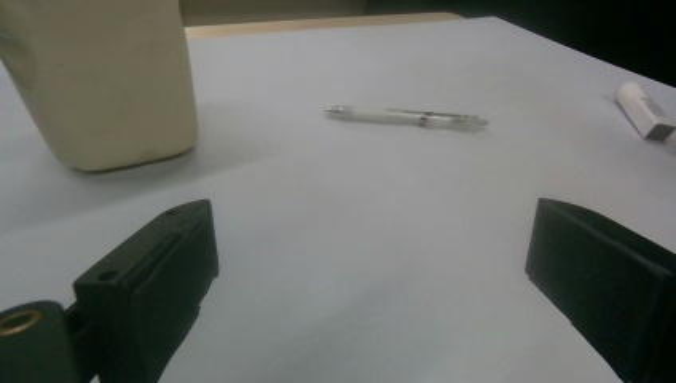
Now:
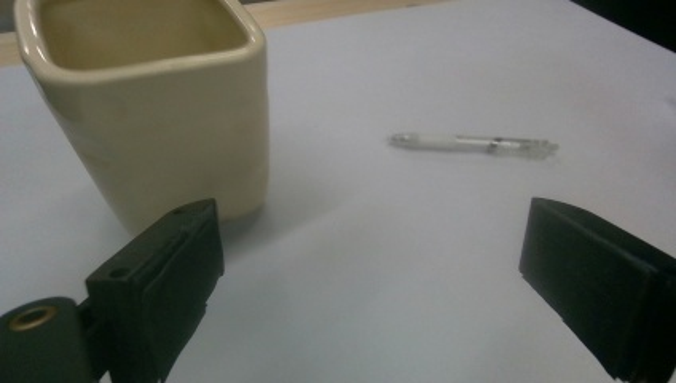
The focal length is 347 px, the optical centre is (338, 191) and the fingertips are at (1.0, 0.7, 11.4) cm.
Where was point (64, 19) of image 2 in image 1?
out of view
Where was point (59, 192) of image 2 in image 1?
[2, 137]
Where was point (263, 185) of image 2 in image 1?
[192, 134]
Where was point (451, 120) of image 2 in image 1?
[387, 100]
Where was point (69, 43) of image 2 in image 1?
out of view
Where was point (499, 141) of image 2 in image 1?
[430, 115]
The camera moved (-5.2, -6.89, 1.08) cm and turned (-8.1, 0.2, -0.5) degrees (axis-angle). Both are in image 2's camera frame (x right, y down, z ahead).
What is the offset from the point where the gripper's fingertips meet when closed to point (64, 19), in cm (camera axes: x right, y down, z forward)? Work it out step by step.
Same point in image 1: out of view, so can't triangulate
Depth by eye ≈ 14.8 cm
Right of the camera = (x - centre x) * depth / focal length = (64 - 338) * 14.8 / 347 = -11.7 cm
Down from the camera = (y - centre y) * depth / focal length = (19 - 191) * 14.8 / 347 = -7.3 cm
From the fingertips = (right, down, depth) - fingertips = (-11.7, -7.3, 14.8) - (1.0, 0.7, 11.4) = (-12.7, -8.0, 3.4) cm
Is that point where the fingertips would close? no
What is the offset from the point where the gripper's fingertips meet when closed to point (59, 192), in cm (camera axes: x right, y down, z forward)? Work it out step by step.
Same point in image 1: (2, 137)
Lens distortion: small
Corrected for the turn = (2, 137) rotated by (8.1, -0.2, 0.5) degrees = (-11, 82)
Parallax in y = 82 - 192 = -110 px
Pixels from centre = 82 - 191 = -109 px
Depth = (focal length * move down - pixels from centre * move ahead) / parallax = (347 * (-6.89) - (-109) * 1.08) / (-110) = (-2390.83 - (-117.72)) / (-110) = -2273.11 / (-110) = 20.7 cm
Right of the camera = (x - centre x) * depth / focal length = (59 - 338) * 20.7 / 347 = -16.6 cm
Down from the camera = (y - centre y) * depth / focal length = (192 - 191) * 20.7 / 347 = 0.1 cm
From the fingertips = (right, down, depth) - fingertips = (-16.6, 0.1, 20.7) - (1.0, 0.7, 11.4) = (-17.6, -0.6, 9.3) cm
Is that point where the fingertips would close? no
